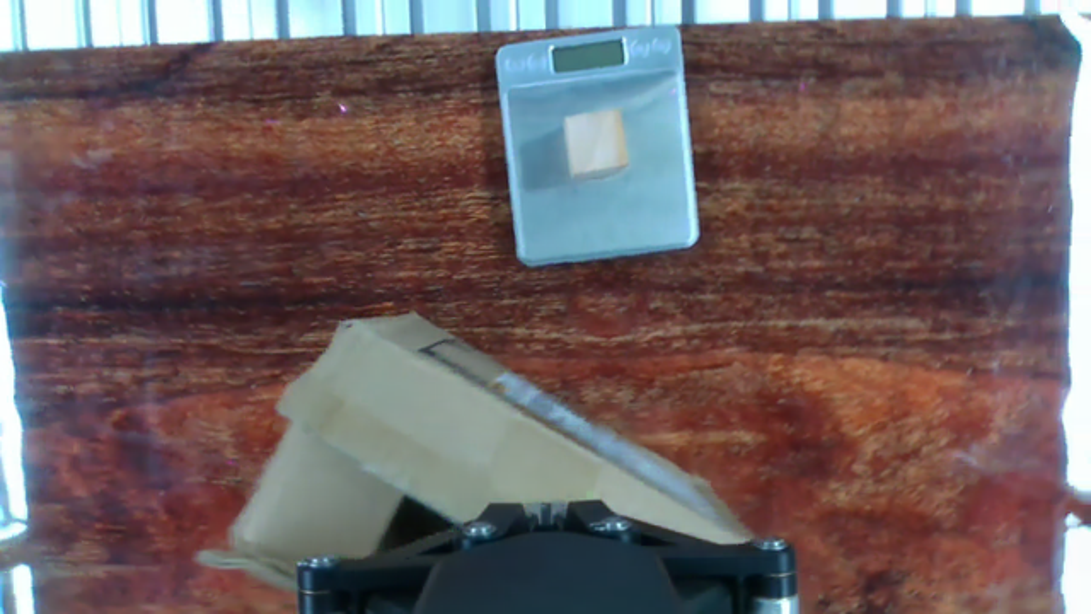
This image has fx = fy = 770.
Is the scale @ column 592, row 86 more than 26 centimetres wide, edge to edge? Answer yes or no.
No
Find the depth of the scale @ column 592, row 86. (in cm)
Around 44.2 centimetres
